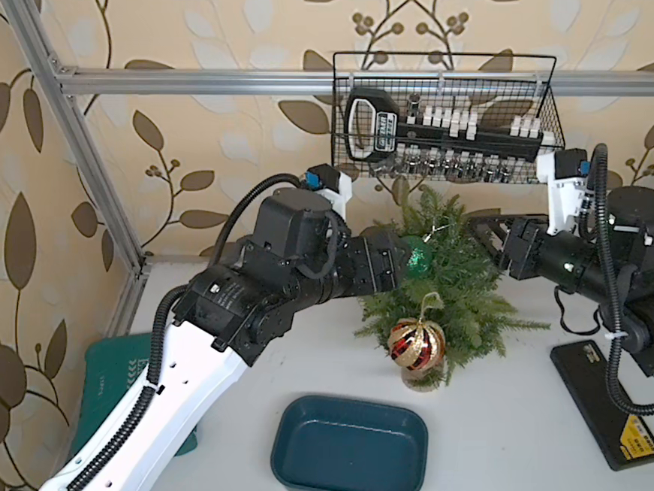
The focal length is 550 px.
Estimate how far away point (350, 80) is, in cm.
91.6
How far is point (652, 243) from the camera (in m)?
0.504
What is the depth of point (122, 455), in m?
0.422
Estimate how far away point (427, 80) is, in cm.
91.9
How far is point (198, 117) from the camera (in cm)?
100.8
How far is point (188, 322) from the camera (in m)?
0.467
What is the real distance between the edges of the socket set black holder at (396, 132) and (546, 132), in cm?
22.8
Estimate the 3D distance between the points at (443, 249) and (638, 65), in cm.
51.3
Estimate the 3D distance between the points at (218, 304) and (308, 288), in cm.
10.2
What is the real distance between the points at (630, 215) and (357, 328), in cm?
45.3
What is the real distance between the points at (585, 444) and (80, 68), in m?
1.083
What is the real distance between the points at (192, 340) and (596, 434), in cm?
75.2
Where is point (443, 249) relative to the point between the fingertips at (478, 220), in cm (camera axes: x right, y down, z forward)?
-3.5, 2.8, 6.7
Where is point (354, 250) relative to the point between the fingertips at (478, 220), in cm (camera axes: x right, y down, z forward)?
-15.5, 4.8, -9.6
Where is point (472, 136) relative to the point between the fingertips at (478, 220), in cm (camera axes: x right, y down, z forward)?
2.1, -15.3, 14.6
